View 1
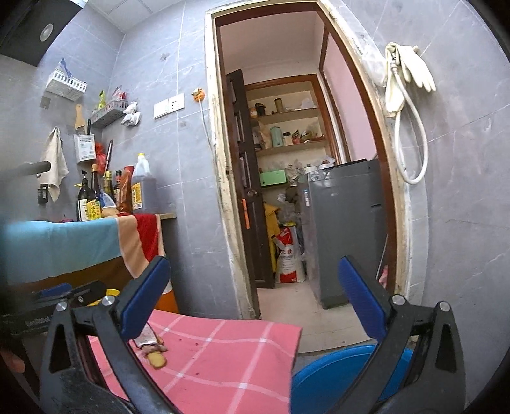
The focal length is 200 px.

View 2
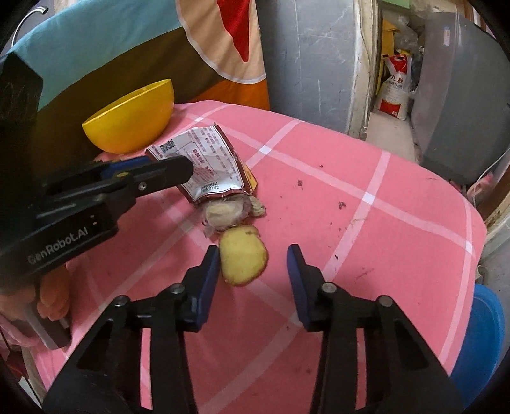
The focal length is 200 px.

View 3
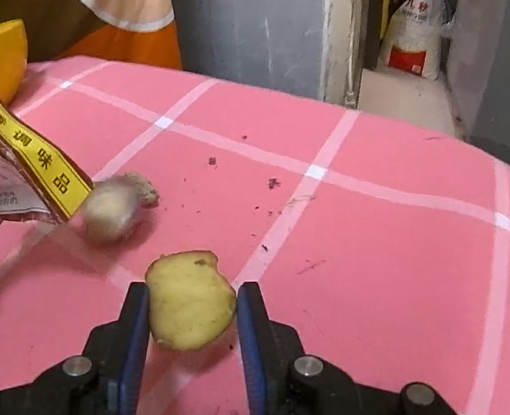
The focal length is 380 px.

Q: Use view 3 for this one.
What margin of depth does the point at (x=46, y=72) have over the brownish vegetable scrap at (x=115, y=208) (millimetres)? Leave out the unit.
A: 124
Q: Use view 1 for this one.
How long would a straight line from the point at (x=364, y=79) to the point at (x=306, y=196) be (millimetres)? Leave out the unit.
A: 726
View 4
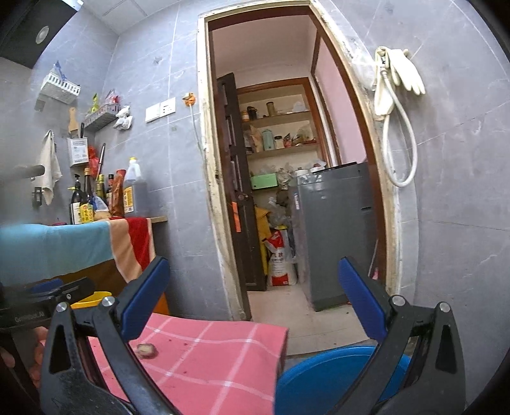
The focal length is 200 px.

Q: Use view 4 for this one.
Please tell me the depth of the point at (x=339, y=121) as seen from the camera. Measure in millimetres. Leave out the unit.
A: 1442
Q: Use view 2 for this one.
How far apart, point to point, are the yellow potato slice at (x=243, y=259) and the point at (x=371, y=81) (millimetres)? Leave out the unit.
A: 555
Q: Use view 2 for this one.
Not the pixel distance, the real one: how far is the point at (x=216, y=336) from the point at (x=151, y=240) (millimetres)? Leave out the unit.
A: 89
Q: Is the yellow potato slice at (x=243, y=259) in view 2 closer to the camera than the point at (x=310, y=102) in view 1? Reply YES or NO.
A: YES
